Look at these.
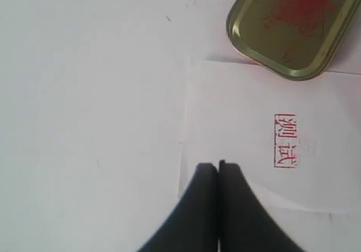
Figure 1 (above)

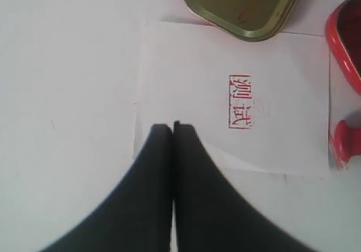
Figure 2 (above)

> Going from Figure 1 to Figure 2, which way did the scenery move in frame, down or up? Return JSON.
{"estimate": "up"}
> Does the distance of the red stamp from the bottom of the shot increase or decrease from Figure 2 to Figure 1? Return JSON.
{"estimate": "decrease"}
